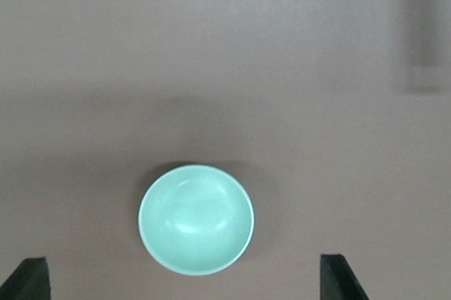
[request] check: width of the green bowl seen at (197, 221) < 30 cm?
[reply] Yep
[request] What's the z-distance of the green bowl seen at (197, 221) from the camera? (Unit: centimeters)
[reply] 58.1 cm
